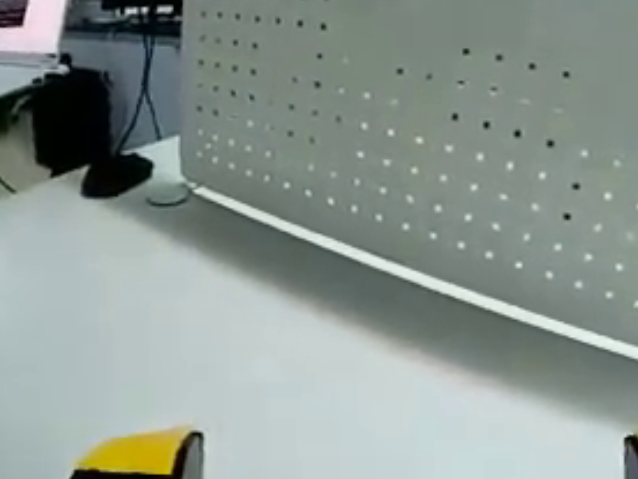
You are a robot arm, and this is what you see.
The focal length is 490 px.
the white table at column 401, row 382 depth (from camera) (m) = 0.32
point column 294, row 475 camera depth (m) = 0.25
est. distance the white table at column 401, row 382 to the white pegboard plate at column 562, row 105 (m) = 0.22
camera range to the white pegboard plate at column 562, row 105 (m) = 0.30
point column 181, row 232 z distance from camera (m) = 0.49
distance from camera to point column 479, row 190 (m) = 0.36
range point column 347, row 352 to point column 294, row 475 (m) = 0.11
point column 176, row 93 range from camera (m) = 2.35
